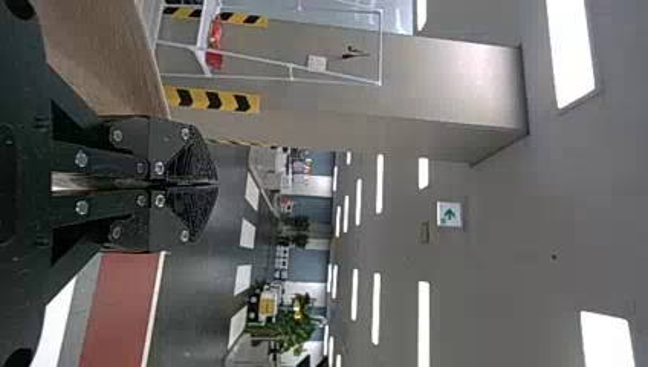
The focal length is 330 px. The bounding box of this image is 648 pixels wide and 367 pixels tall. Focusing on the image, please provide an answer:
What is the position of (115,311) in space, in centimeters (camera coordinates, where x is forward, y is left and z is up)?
(222.8, 144.8, -87.5)

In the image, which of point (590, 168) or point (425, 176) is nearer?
point (590, 168)

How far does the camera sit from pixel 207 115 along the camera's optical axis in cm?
238.7

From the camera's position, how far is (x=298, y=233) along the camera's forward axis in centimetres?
1382.2

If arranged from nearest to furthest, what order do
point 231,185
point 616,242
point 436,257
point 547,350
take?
point 616,242 → point 547,350 → point 436,257 → point 231,185

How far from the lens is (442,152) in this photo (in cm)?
283.2

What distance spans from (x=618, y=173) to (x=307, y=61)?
1897mm

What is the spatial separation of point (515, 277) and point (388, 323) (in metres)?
3.385

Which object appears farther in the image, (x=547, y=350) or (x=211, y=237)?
(x=211, y=237)

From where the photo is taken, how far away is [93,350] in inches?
79.69

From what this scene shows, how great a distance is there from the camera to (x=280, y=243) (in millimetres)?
13745

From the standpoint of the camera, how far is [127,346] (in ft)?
7.883

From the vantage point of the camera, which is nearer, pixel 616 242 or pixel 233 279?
pixel 616 242

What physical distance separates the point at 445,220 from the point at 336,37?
1883 millimetres

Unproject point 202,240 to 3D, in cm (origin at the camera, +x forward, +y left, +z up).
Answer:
(403.8, 154.2, -71.6)

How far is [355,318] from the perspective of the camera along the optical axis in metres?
7.944

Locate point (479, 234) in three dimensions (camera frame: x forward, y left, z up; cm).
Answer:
(289.4, -131.4, -46.0)

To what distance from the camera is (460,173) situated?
10.945 ft

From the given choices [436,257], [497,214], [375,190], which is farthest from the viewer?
[375,190]

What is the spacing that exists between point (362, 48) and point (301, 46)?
17.08 inches

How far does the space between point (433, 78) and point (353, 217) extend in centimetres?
749.5

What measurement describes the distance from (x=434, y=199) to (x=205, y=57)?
9.686 feet

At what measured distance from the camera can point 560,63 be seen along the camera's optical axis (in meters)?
2.091
